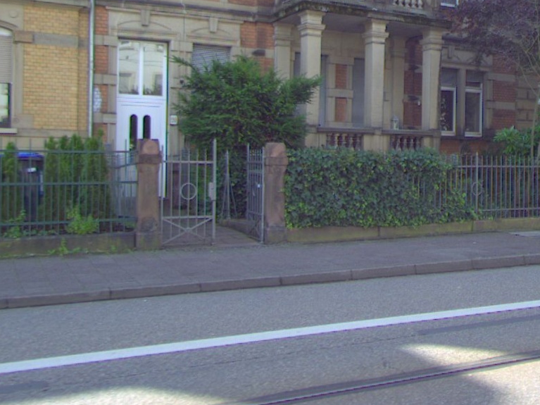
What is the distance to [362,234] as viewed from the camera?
11.8m

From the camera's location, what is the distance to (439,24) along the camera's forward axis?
55.7 feet

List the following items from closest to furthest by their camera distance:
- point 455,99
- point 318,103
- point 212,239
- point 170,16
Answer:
point 212,239 → point 170,16 → point 318,103 → point 455,99

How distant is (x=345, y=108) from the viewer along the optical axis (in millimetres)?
18358

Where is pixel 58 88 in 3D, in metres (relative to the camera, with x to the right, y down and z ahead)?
(-4.52, -2.39, 15.73)

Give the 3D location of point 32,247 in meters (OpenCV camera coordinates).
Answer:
(-3.17, 0.57, 10.04)

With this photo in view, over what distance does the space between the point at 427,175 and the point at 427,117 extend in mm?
5004

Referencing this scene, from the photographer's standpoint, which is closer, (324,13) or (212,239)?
(212,239)

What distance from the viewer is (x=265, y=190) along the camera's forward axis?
1114 centimetres

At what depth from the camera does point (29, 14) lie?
15.4 metres

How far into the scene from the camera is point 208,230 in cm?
1096

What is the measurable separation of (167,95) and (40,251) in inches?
300

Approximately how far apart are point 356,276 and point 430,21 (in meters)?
10.1

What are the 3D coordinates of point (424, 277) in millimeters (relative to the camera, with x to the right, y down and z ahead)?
(1934, 893, 8507)

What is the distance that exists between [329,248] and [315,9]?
23.8 ft

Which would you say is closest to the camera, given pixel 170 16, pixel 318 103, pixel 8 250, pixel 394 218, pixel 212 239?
pixel 8 250

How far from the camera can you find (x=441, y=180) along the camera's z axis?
12.8m

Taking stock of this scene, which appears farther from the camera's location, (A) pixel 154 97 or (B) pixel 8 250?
(A) pixel 154 97

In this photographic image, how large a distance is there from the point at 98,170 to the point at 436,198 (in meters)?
5.94

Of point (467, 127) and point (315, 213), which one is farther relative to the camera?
point (467, 127)

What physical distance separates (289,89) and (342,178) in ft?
9.52

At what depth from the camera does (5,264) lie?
9.06 meters

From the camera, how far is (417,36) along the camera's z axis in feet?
56.5
